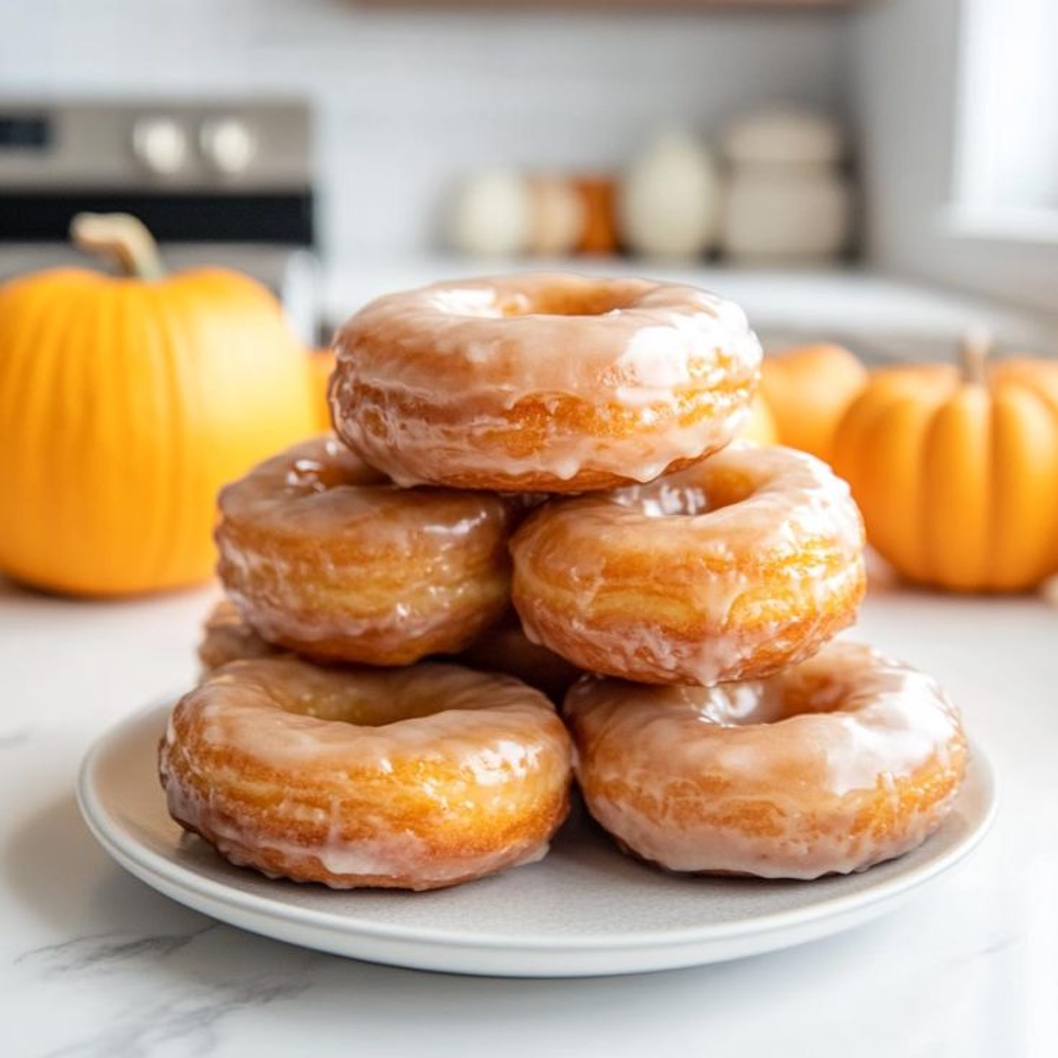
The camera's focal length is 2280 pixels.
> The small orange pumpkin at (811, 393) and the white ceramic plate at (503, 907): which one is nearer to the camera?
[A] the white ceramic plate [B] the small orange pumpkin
[A]
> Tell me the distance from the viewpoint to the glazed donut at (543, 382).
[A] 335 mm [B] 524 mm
[B]
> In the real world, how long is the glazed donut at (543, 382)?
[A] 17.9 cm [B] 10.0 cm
[B]
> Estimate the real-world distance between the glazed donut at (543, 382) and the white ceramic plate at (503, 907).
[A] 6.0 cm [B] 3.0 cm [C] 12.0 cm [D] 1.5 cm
[C]
